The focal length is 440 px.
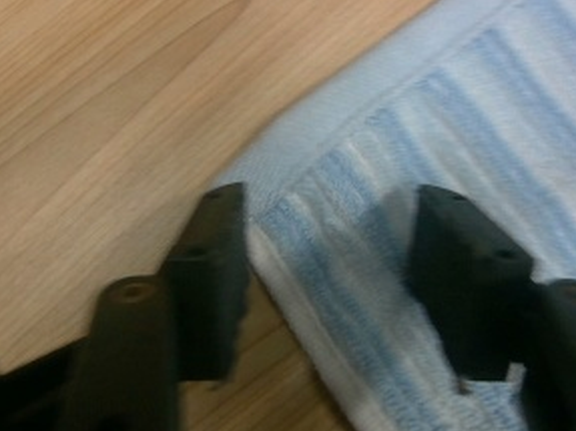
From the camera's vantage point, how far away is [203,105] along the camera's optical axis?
0.375 ft

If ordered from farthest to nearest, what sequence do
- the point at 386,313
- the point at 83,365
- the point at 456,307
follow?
the point at 386,313 > the point at 456,307 > the point at 83,365

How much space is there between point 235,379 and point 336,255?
40 mm

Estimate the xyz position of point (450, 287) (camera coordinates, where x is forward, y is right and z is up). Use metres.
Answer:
(0.079, 0.029, -0.013)

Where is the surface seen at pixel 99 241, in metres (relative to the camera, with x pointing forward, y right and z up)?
(0.112, -0.048, -0.007)

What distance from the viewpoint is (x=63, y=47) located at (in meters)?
0.115

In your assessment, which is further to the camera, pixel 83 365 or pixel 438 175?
pixel 438 175

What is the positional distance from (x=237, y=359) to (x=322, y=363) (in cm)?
2.1

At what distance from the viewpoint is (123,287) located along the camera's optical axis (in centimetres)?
7.1

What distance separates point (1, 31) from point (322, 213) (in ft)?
0.324

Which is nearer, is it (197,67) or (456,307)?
(456,307)

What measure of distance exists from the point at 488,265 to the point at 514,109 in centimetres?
6.4

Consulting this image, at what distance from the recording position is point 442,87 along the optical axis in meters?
0.114

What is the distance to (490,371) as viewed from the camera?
0.075 meters

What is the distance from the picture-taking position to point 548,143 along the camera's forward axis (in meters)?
0.113

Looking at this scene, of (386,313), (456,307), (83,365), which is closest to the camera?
(83,365)

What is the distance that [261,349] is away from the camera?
11.0 cm

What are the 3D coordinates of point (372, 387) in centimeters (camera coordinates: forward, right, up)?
(11.0, 2.1, -4.3)

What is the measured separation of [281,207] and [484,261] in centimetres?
5.5

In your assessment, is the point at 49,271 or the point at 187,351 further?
the point at 49,271

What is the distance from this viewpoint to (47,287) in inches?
4.36

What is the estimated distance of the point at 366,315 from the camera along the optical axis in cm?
11.1

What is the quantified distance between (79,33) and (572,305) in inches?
5.01
